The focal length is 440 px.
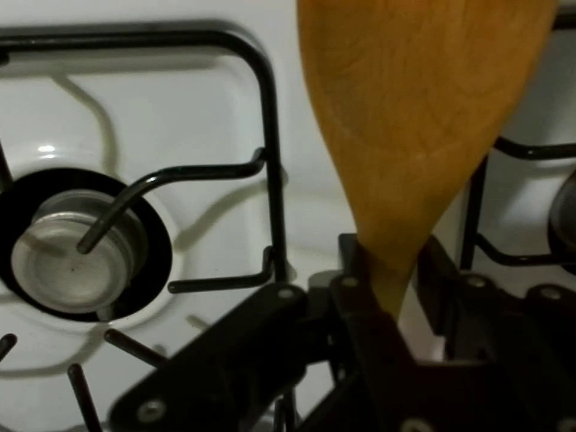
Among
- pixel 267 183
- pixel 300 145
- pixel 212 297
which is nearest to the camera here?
pixel 300 145

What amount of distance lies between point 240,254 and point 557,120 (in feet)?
0.64

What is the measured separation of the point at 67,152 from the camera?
234 mm

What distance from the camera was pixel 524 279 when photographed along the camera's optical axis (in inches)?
11.21

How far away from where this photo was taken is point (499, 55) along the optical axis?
12.3 centimetres

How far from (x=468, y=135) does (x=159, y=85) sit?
15.4cm

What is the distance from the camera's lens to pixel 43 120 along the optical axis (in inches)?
8.94

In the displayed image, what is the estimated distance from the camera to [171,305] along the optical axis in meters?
0.28

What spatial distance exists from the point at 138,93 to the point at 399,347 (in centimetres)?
18.6

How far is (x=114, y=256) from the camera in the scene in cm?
24.1

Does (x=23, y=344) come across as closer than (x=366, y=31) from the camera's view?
No

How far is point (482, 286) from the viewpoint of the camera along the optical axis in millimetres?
124

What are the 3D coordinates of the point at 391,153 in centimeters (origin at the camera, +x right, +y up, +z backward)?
(3.2, 1.9, -13.5)

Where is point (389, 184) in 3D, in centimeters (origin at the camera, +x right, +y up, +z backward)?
(3.2, 1.0, -14.0)

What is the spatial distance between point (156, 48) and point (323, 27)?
0.11m

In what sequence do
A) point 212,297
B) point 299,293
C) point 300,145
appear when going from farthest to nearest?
point 212,297
point 300,145
point 299,293

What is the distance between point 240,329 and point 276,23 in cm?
14.6

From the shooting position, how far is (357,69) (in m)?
0.13

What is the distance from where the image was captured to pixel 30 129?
9.01 inches

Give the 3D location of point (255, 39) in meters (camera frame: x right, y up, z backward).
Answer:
(-0.015, 0.080, -0.200)

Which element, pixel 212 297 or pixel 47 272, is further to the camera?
pixel 212 297

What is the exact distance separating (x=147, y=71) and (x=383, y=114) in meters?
0.14
